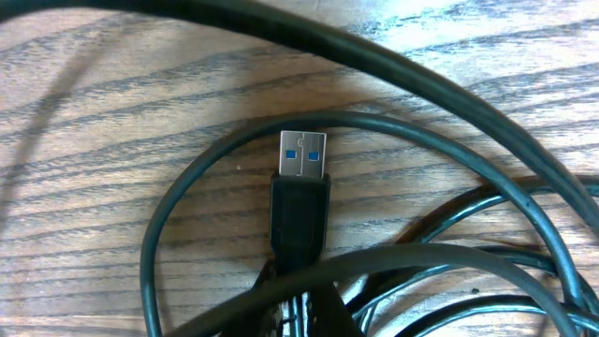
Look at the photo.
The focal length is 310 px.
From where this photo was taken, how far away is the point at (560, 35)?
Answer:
It's 7.5 cm away.
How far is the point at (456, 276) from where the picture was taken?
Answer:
9.4 cm.
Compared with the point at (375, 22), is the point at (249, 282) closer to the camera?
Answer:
no
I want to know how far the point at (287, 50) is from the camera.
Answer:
7.9 cm, roughly.
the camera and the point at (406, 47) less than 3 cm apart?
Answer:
no
